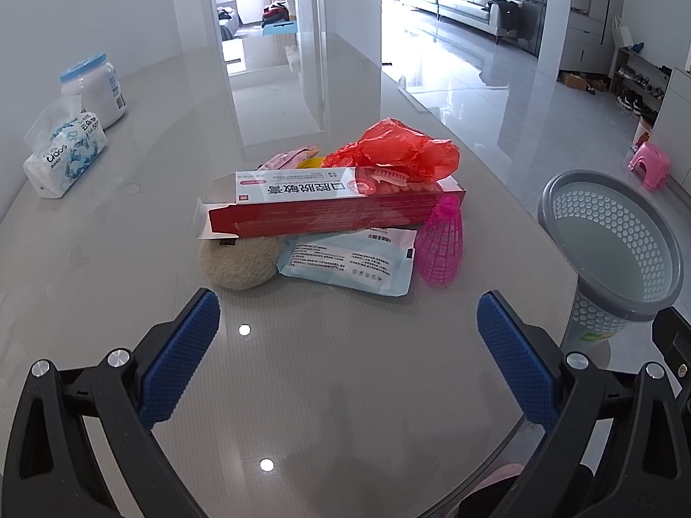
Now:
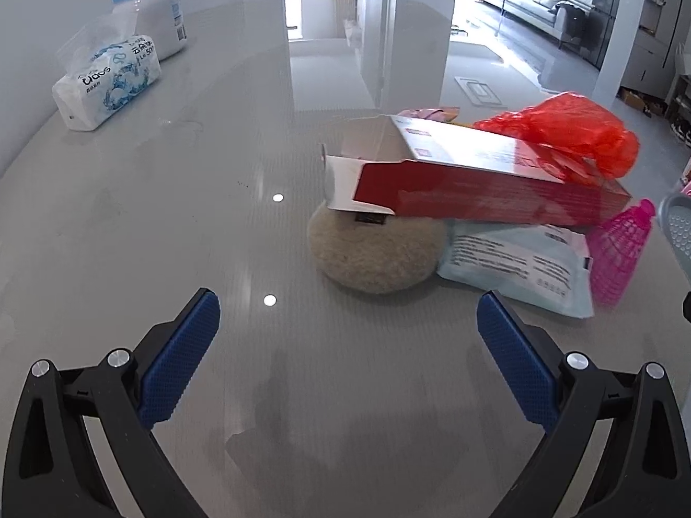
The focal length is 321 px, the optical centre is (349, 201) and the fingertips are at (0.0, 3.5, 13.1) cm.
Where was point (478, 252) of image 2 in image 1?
[307, 255]
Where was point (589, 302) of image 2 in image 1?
[407, 283]
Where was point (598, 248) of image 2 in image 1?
[419, 240]
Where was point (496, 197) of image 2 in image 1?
[307, 216]
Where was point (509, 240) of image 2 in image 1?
[333, 244]
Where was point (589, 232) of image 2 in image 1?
[422, 228]
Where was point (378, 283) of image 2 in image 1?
[236, 282]
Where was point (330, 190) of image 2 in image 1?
[202, 226]
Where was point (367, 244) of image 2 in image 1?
[225, 258]
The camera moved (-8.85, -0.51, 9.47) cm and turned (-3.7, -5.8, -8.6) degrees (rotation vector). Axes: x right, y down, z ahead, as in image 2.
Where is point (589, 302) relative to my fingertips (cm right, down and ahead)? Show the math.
In image 1: (407, 283)
Lens distortion: too large to triangulate
Depth ≈ 15.2 cm
Right of the camera ≈ 15.1 cm
Down from the camera ≈ 6.3 cm
Offset = (right, down, depth) − fingertips = (15.1, 6.3, 15.2) − (0.0, 3.5, 13.1) = (15.1, 2.8, 2.1) cm
Is that point where the fingertips would close? no
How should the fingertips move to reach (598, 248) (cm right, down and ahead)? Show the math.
In image 1: (419, 240)
Lens distortion: too large to triangulate
Depth ≈ 17.0 cm
Right of the camera ≈ 17.2 cm
Down from the camera ≈ 3.2 cm
Offset = (right, down, depth) − fingertips = (17.2, 3.2, 17.0) − (0.0, 3.5, 13.1) = (17.2, -0.3, 3.9) cm
Is that point where the fingertips would close? no
